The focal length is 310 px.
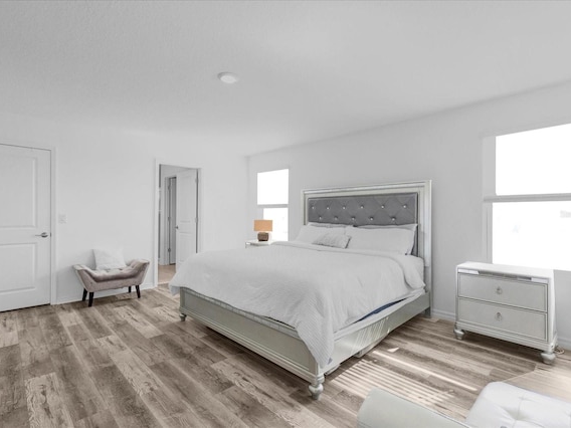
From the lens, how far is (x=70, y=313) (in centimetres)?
358

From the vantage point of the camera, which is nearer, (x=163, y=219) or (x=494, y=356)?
(x=494, y=356)

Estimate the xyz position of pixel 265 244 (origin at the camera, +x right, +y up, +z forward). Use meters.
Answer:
(-0.31, -0.48, 4.89)

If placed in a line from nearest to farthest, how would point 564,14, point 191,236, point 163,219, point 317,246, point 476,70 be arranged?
point 564,14, point 476,70, point 317,246, point 191,236, point 163,219

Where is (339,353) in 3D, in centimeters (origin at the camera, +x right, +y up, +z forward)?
(38, -99, 223)

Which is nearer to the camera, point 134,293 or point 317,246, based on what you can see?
point 317,246

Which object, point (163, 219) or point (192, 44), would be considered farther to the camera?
point (163, 219)

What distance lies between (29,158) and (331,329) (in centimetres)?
411

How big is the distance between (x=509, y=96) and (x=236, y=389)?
3604 millimetres

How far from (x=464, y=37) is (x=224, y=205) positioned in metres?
4.49

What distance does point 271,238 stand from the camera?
570cm

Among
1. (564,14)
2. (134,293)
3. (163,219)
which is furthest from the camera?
(163,219)

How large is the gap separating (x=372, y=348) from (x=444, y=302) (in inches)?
51.6

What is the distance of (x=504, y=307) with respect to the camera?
2750 millimetres

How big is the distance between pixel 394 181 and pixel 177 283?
2.88 meters

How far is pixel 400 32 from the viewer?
205 centimetres

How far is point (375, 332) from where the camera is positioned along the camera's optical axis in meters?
2.65

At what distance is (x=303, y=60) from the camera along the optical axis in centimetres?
241

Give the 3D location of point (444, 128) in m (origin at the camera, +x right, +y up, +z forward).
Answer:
(1.79, 0.97, 3.59)

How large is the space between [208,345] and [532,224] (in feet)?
10.7

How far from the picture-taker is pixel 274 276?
242 centimetres

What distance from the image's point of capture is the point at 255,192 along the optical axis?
6.04 m

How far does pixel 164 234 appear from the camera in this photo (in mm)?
7057
